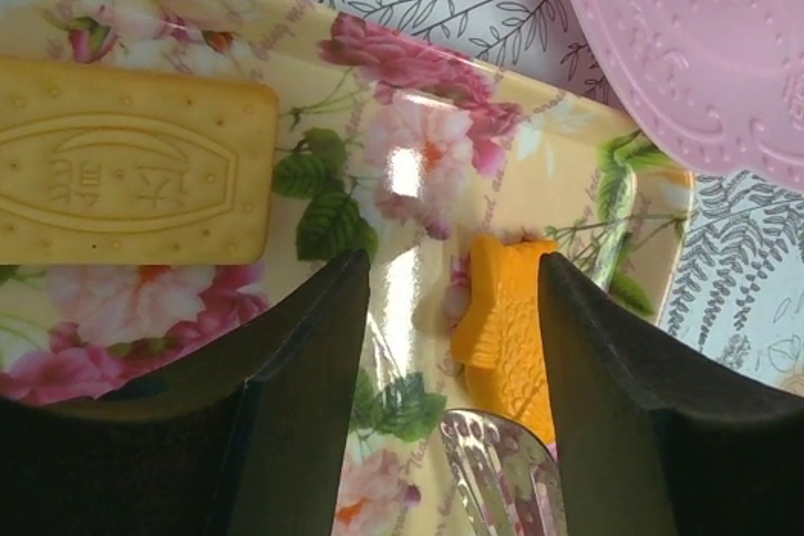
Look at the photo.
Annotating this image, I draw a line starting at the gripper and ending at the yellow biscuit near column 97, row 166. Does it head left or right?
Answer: Left
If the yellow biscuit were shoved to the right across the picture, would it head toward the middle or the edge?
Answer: The middle
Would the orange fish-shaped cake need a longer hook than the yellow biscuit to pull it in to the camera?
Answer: Yes
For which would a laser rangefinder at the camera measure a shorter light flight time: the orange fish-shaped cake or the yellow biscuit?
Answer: The yellow biscuit
